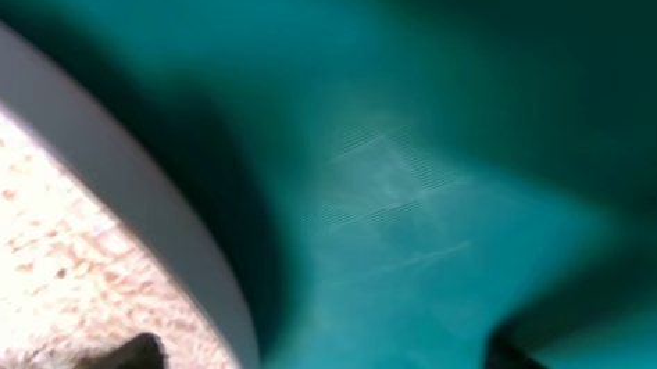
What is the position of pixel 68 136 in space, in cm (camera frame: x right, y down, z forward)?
(-3.5, -0.6, 6.1)

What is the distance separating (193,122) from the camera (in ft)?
0.259

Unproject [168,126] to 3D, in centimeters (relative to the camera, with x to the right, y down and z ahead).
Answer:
(-2.9, -1.0, 8.1)

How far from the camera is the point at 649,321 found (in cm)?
8.0

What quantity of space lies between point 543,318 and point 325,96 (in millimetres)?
60

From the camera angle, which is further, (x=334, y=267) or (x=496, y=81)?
(x=334, y=267)

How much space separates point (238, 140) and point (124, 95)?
22 millimetres

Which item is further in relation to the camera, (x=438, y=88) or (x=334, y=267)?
(x=334, y=267)

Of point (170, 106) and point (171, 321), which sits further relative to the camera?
point (171, 321)

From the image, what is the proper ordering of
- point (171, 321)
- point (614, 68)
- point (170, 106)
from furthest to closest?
point (171, 321)
point (170, 106)
point (614, 68)

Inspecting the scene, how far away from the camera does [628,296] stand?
0.078 m

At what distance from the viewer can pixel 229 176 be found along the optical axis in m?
0.084

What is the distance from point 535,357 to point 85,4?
0.351ft

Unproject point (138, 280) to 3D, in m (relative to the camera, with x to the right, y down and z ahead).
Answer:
(-0.040, 0.020, 0.094)

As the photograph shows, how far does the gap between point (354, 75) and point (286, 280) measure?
0.166ft

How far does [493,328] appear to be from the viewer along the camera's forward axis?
9.1cm

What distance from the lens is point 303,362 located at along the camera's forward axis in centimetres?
11.7

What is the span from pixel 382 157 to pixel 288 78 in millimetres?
20

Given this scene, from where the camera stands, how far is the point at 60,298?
0.342ft

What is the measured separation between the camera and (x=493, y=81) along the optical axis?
62 mm

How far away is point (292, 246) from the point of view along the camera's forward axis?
0.091 meters

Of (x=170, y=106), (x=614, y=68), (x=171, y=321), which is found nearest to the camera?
(x=614, y=68)

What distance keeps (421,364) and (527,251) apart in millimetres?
43
